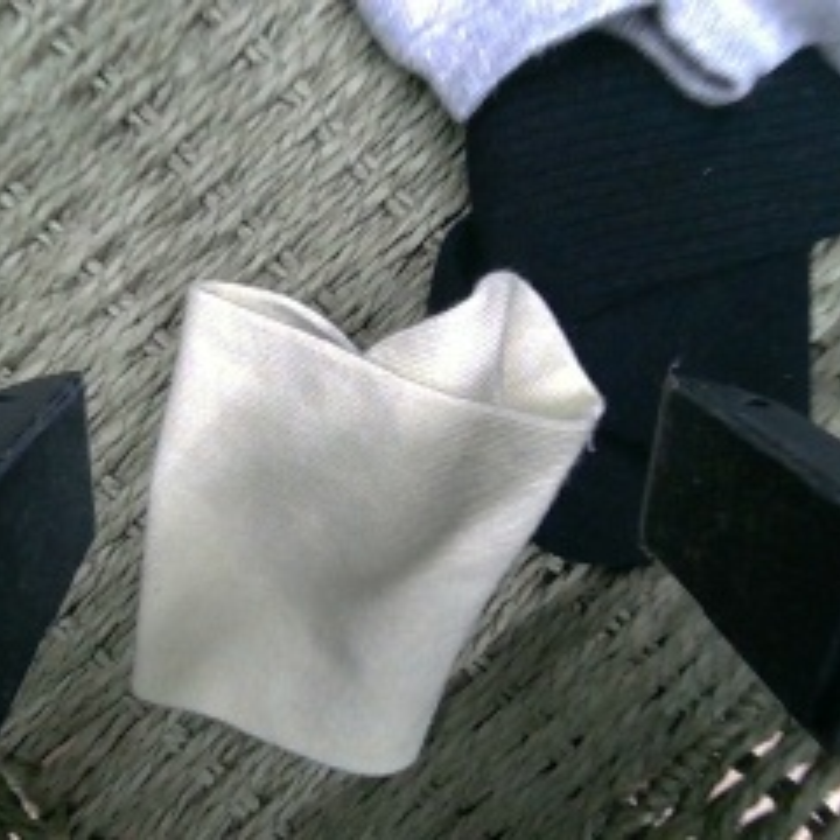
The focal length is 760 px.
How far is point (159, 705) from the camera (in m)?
0.159
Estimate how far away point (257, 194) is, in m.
0.151
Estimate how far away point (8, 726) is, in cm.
15.7
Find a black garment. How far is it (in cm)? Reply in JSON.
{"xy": [656, 201], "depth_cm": 14.0}
